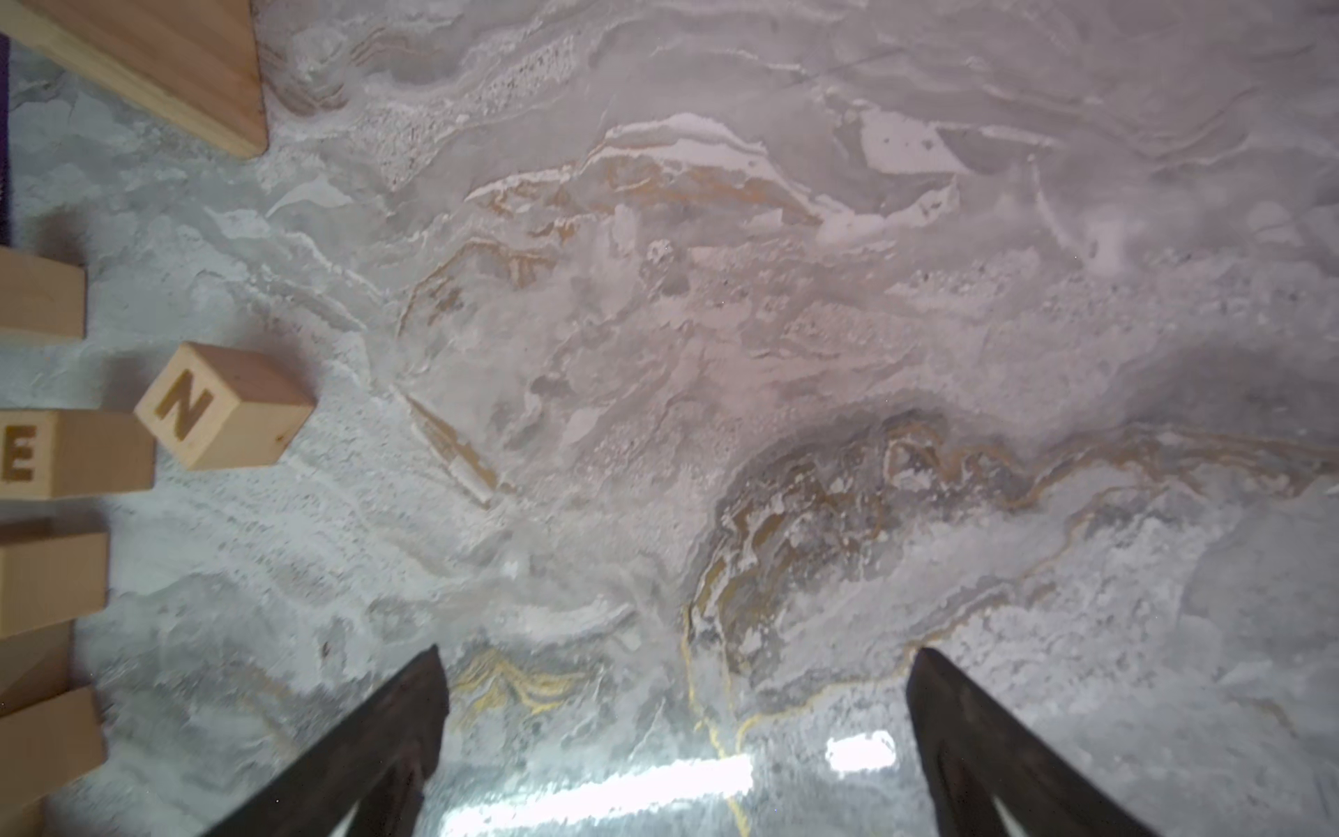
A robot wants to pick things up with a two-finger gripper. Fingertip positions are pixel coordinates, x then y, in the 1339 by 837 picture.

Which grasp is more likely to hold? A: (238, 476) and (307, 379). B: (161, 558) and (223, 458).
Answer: A

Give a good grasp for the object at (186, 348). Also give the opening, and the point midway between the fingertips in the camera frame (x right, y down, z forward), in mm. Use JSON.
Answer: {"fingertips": [[211, 472], [295, 342]], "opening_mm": 57, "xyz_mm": [-159, -1, 179]}

